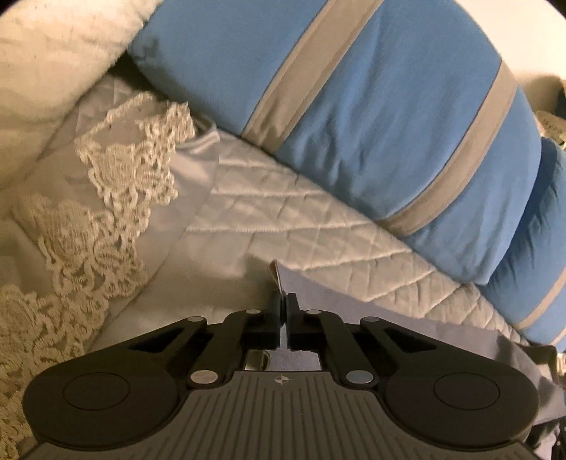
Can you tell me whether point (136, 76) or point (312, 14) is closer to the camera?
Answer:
point (312, 14)
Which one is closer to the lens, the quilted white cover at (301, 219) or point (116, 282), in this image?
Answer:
point (116, 282)
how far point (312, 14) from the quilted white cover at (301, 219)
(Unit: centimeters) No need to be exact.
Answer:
21
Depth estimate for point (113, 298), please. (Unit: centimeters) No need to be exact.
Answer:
13
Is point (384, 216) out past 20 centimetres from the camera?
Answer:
Yes
